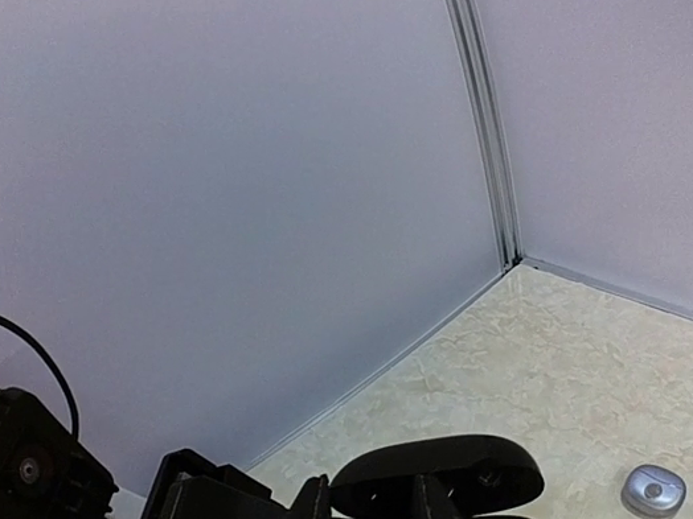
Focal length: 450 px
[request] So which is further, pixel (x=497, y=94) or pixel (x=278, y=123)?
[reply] Pixel (x=497, y=94)
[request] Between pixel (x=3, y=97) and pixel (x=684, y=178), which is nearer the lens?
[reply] Pixel (x=3, y=97)
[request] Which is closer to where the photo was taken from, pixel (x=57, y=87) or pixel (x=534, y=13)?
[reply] Pixel (x=57, y=87)
